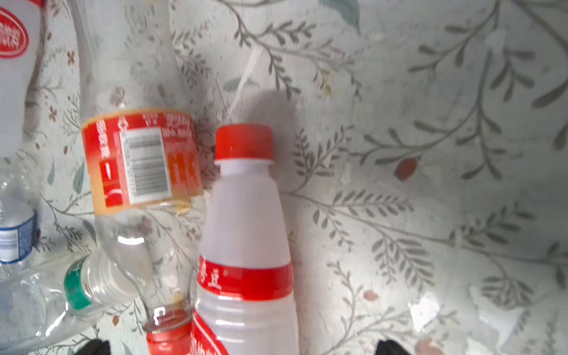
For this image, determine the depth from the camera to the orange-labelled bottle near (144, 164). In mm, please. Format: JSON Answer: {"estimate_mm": 142}
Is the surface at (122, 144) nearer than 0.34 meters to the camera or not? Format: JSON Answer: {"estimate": true}
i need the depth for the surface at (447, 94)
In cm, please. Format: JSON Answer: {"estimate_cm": 14}
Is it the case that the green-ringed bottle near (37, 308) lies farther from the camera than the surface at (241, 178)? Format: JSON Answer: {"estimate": true}
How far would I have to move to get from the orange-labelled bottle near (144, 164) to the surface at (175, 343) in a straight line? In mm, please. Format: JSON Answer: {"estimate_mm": 94}
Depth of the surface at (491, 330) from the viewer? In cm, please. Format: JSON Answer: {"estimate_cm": 14}
